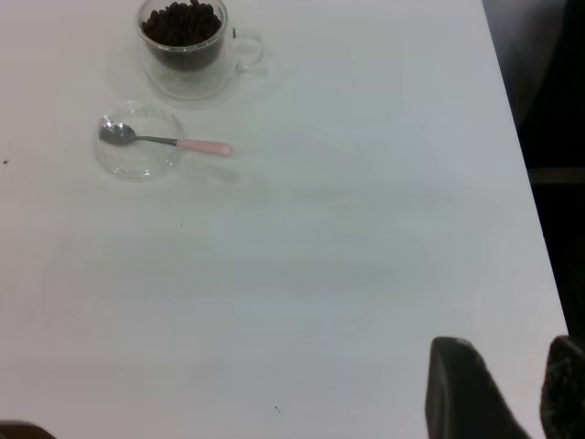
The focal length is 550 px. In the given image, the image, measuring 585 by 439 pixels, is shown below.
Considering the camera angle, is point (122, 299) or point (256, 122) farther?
point (256, 122)

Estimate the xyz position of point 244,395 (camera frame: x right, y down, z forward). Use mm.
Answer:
(-34, 134, 439)

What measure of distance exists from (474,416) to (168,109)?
526 millimetres

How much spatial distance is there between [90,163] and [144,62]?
136 millimetres

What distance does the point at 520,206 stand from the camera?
531mm

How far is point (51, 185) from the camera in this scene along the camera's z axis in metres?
0.52

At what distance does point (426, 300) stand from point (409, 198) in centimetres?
10.4

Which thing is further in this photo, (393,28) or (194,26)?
(393,28)

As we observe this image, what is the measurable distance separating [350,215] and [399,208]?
4.8cm

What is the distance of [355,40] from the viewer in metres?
0.63

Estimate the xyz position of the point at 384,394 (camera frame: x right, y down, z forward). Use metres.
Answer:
(0.076, 0.134, 0.443)

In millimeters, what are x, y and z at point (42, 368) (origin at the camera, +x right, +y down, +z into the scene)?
(-194, 113, 443)

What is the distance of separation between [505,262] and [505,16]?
52.0cm

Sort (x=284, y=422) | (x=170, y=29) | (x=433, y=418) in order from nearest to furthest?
1. (x=433, y=418)
2. (x=284, y=422)
3. (x=170, y=29)

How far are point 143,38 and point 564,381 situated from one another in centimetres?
48.8

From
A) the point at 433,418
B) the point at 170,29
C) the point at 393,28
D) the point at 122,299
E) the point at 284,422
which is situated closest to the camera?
the point at 433,418

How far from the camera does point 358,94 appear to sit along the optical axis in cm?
59.0

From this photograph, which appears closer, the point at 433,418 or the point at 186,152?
the point at 433,418

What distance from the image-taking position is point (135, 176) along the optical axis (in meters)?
0.53

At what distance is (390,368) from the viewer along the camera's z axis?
17.84 inches

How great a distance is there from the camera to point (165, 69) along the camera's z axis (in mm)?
557

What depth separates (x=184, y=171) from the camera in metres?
0.54

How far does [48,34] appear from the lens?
61.4 centimetres
